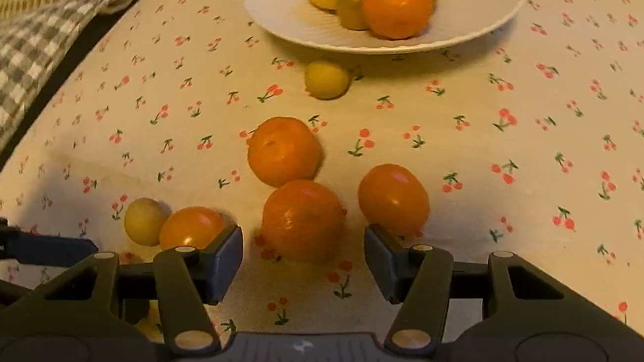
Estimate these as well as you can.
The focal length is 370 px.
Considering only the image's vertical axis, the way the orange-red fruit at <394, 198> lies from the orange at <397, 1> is down.
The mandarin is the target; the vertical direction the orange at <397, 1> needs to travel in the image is down.
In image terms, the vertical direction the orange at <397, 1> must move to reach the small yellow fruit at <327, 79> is down.
